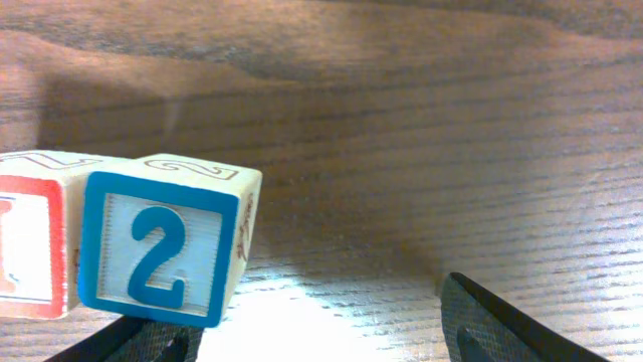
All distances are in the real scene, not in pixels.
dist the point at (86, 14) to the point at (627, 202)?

About 16cm.

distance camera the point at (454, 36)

9cm, roughly.

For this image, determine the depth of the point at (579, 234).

Roughly 10cm from the viewpoint.

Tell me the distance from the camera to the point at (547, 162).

9cm or so.

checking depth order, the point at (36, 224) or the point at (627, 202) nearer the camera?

the point at (36, 224)

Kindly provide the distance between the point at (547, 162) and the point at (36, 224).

Roughly 13cm in a straight line.

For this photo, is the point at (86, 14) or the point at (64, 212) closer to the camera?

The point at (64, 212) is nearer the lens.

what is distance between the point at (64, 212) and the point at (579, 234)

That's roughly 13cm.

